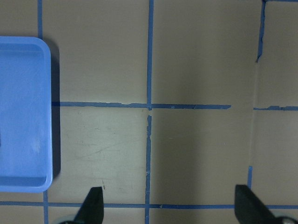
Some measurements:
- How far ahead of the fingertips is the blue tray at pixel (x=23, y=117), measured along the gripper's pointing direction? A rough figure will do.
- Along where the gripper points, the separation between its tips and the blue tray at pixel (x=23, y=117) is 325mm.
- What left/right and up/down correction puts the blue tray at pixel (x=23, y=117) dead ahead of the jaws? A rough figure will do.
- Depth aside, aligning with the blue tray at pixel (x=23, y=117) needs a move of 296mm to the left and 14mm up.
